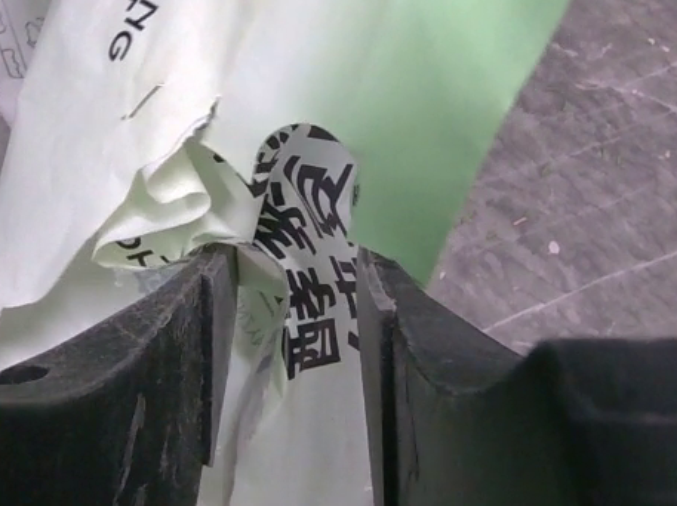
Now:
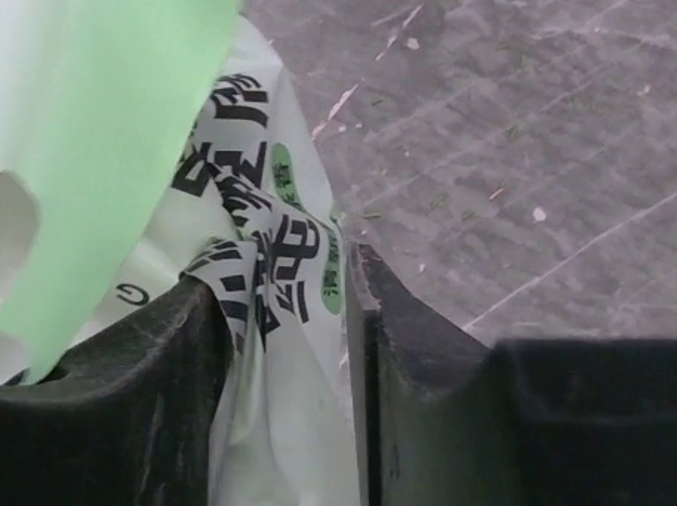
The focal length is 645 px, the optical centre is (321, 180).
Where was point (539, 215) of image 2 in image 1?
[554, 248]
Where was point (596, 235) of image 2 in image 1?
[599, 277]
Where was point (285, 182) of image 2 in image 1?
moved
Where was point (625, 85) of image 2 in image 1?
[649, 147]
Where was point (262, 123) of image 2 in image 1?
moved
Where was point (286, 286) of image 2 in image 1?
moved
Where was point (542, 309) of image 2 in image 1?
[541, 334]
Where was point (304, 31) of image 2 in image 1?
hidden
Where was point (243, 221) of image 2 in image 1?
moved
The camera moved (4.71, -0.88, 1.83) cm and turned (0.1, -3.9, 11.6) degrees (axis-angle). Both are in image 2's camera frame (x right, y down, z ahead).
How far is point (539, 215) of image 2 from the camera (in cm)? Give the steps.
In image 1: (554, 248)
Lens distortion: small
Without the rotation = (554, 248) rotated by (-0.1, 3.9, -11.6) degrees = (614, 197)
Parallax in x = 614 - 539 = 75 px
Pixels from centre = 614 - 321 = 293 px
Depth = (focal length * move right - pixels from centre * move ahead) / parallax = (645 * 4.71 - 293 * 1.83) / 75 = (3037.95 - 536.19) / 75 = 2501.76 / 75 = 33.4 cm
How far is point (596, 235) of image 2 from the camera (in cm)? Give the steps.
In image 1: (599, 277)
Lens distortion: small
Without the rotation = (599, 277) rotated by (-0.1, 3.9, -11.6) degrees = (667, 217)
Parallax in x = 667 - 596 = 71 px
Pixels from centre = 667 - 321 = 346 px
Depth = (focal length * move right - pixels from centre * move ahead) / parallax = (645 * 4.71 - 346 * 1.83) / 71 = (3037.95 - 633.18) / 71 = 2404.77 / 71 = 33.9 cm
